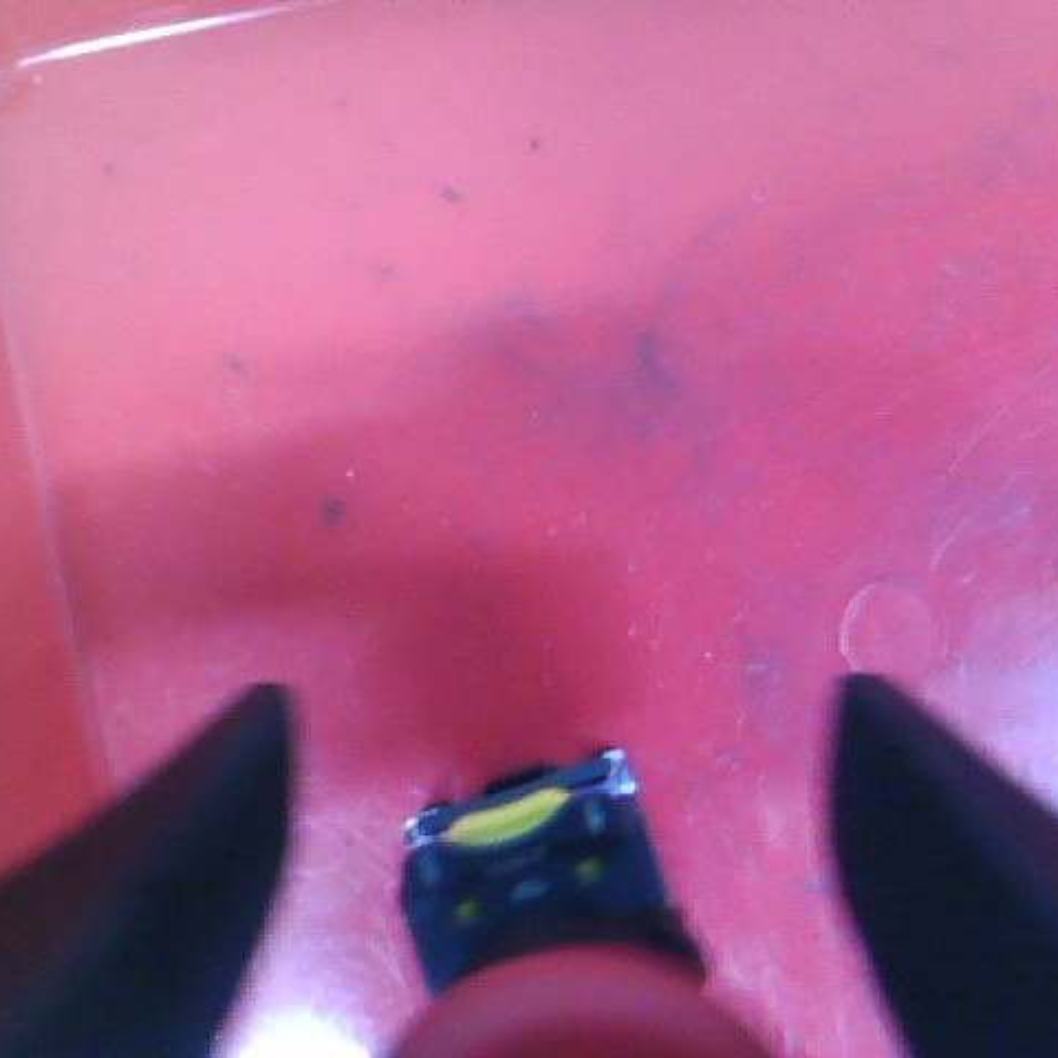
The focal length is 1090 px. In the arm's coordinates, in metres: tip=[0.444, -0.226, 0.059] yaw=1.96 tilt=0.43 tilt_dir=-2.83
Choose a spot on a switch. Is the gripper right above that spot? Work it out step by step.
Switch: pixel (541, 871)
Spot straight below the gripper: (555, 692)
Gap right in the image: about -0.003 m
Gap up in the image: about -0.023 m
Image right, in the arm's axes = (cos(yaw), sin(yaw)) = (cos(1.96), sin(1.96)) = (-0.379, 0.925)
Image up, in the arm's axes = (-sin(yaw), cos(yaw)) = (-0.925, -0.379)
Move = gap right * image right + gap up * image up = -0.003 * (-0.379, 0.925) + (-0.023) * (-0.925, -0.379) = (0.022, 0.006) m
Target = tip + move = (0.444, -0.226) + (0.022, 0.006) = (0.466, -0.220) m
Distance to move = sqrt(0.022^2 + 0.006^2) = 0.023 m
Lined up (within 0.02 m)? 0.023 >= 0.02, so no
